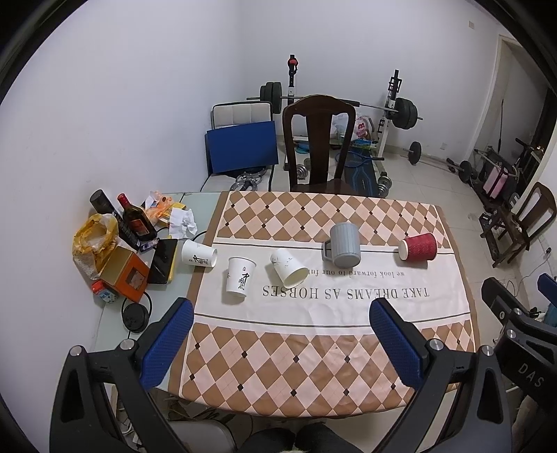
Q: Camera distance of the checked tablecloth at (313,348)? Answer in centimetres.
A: Roughly 45.8 centimetres
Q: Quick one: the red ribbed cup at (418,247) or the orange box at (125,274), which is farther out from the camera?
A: The red ribbed cup
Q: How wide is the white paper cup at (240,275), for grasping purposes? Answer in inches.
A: Roughly 2.4 inches
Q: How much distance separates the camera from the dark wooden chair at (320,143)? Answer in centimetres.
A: Roughly 113.5 centimetres
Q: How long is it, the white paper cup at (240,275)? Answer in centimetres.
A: Roughly 9.4 centimetres
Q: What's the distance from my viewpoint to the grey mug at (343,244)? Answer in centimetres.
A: Roughly 54.6 centimetres
